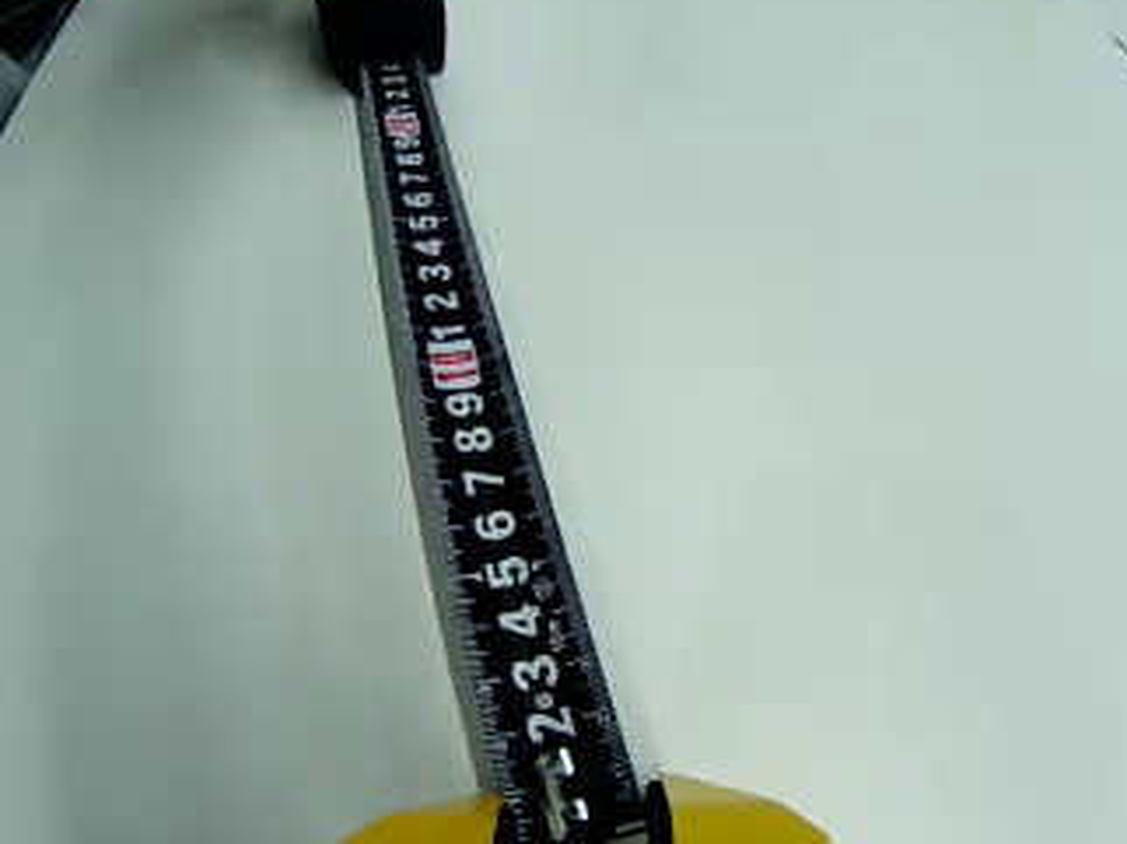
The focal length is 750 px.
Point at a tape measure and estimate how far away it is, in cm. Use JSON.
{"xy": [519, 642], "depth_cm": 13.4}
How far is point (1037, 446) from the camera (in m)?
0.16
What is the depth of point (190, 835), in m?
0.12
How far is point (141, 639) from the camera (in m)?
0.14
